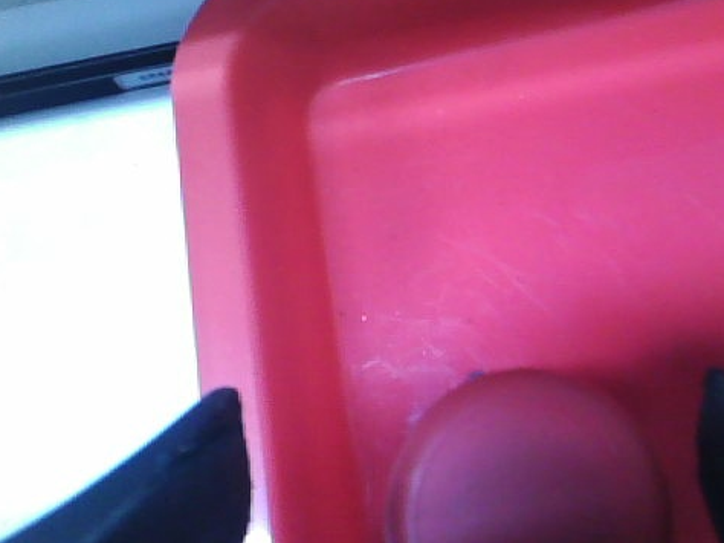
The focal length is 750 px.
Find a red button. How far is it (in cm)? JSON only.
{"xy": [527, 494], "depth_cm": 9.7}
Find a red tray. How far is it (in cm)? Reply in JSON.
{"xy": [623, 175], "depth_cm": 18.9}
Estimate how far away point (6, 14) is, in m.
0.17
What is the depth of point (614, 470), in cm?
9.8
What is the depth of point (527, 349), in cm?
17.8
